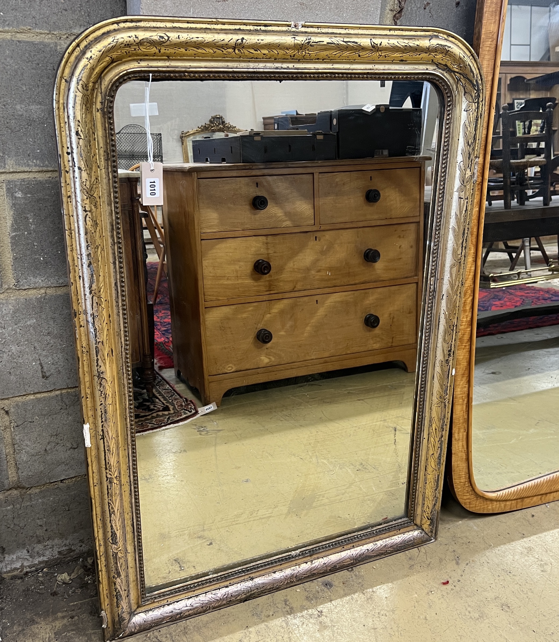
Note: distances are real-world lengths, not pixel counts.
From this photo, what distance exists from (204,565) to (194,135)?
3.20 ft

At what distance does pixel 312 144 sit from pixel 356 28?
254mm

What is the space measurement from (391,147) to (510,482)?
3.38 feet

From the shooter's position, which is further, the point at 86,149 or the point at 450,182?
the point at 450,182

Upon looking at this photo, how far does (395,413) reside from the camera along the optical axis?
63.1 inches

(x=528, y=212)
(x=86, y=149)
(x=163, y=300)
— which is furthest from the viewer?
(x=528, y=212)

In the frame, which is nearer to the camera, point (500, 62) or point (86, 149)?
point (86, 149)

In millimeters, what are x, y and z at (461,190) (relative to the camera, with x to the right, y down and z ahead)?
(424, -305, 1424)

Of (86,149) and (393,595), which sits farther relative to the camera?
(393,595)

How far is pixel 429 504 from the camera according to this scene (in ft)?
5.31

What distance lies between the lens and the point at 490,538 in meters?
1.65

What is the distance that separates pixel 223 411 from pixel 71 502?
0.45 meters

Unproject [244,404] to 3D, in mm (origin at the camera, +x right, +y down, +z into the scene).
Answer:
(-85, 203, 1488)

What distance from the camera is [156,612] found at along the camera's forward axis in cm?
137

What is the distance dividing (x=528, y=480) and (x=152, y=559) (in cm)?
109

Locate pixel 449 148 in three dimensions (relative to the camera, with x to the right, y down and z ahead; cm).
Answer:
(39, -40, 140)

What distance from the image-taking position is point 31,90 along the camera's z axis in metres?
1.27

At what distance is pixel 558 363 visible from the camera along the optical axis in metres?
2.03

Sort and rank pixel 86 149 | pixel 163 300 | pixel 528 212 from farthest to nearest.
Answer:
pixel 528 212 > pixel 163 300 > pixel 86 149

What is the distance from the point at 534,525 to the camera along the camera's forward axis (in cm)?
170

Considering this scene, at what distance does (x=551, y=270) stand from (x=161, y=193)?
1166 mm

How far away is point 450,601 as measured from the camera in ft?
4.71

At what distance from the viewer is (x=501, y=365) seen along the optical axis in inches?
75.5
